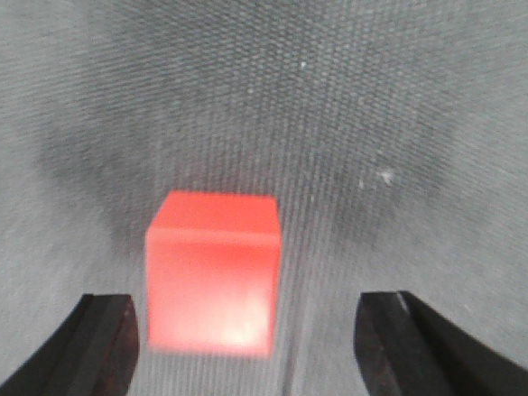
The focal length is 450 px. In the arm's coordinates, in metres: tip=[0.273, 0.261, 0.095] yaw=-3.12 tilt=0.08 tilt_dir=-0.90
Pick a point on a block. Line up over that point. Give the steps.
Block: at (212, 275)
Going straight down, the gripper lands at: (241, 313)
Offset right in the picture: about -0.007 m
Offset up in the picture: about 0.017 m
Picture right, in the arm's axes = (cos(yaw), sin(yaw)) = (cos(-3.12), sin(-3.12)) = (-1.000, -0.022)
Picture up, in the arm's axes = (-sin(yaw), cos(yaw)) = (0.022, -1.000)
Move = offset right * picture right + offset up * picture up = -0.007 * (-1.000, -0.022) + 0.017 * (0.022, -1.000) = (0.007, -0.017) m
New position = tip + move = (0.273, 0.261) + (0.007, -0.017) = (0.280, 0.244) m
Distance to move = sqrt(0.007^2 + (-0.017)^2) = 0.018 m
Lined up before moving (within 0.02 m)? 0.018 < 0.02, so yes
